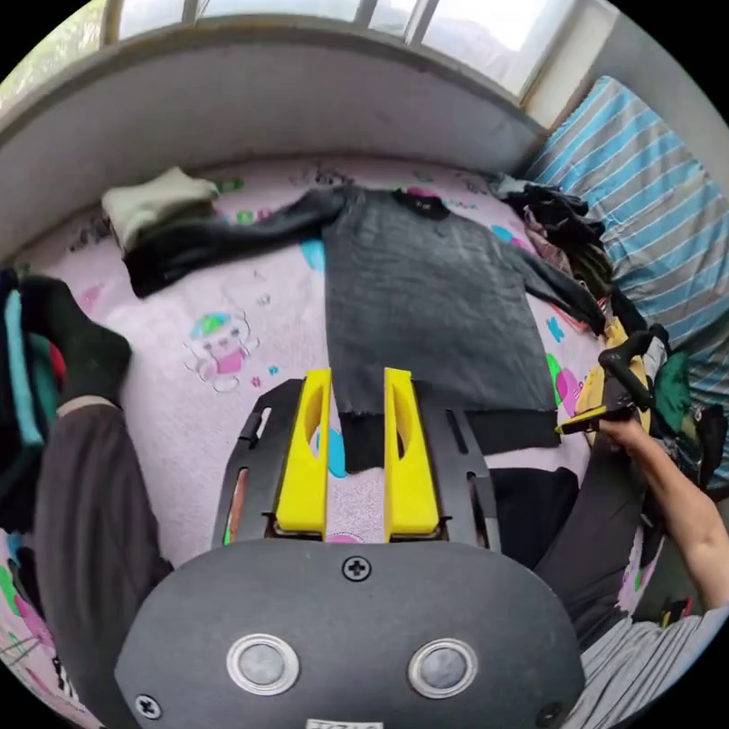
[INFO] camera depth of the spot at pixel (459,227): 0.753 m.
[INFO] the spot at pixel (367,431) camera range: 0.404 m.
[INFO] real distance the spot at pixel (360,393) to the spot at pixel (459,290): 0.386 m.
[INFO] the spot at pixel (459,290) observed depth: 0.608 m.
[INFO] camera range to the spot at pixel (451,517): 0.062 m.
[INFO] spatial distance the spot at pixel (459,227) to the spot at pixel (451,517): 0.901 m.
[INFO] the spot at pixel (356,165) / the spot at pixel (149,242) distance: 0.781 m.
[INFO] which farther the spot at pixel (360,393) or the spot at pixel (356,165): The spot at pixel (356,165).
